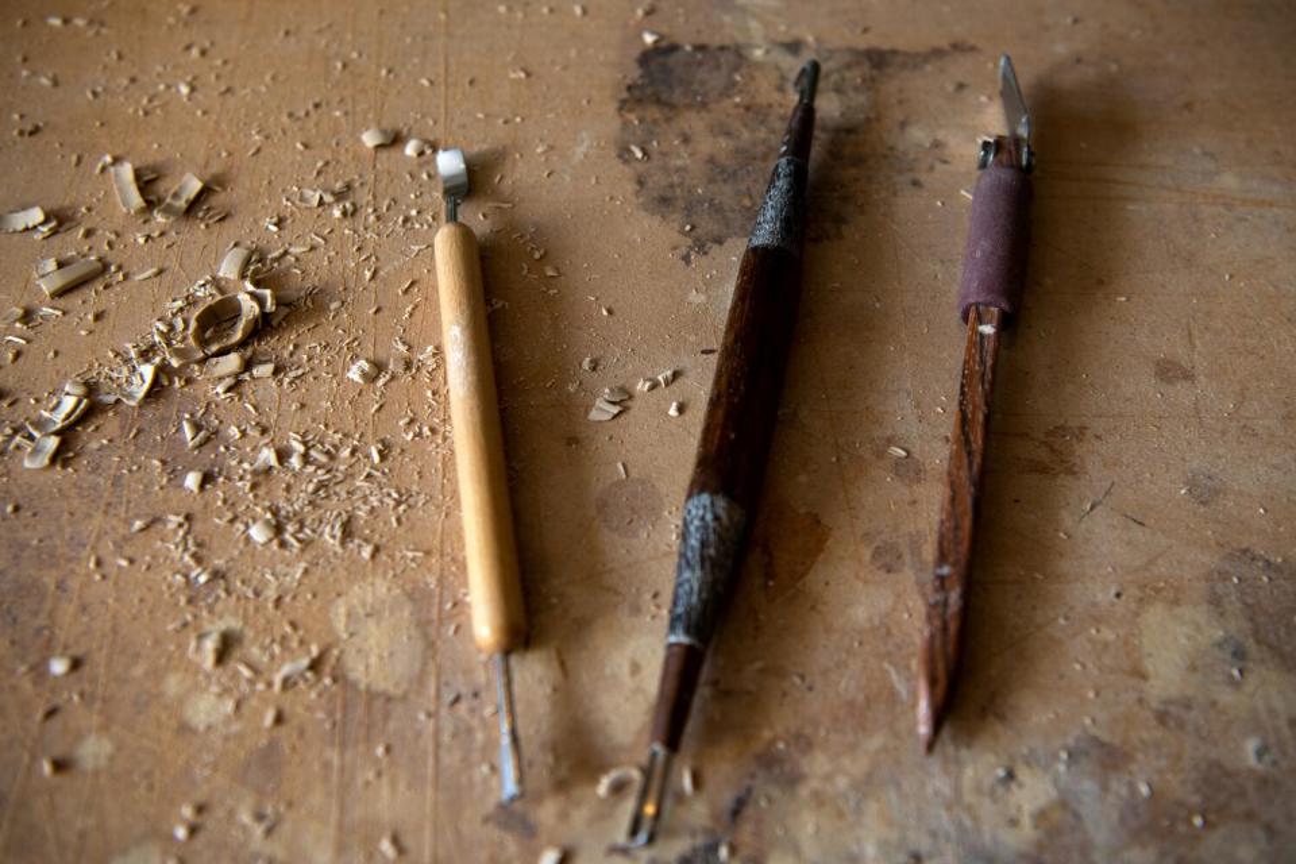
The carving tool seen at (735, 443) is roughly 1.5 cm across.
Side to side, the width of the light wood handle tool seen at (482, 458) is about 1.0 cm.
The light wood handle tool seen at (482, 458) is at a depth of 32.2 cm.
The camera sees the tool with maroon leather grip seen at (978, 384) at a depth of 33.9 cm.
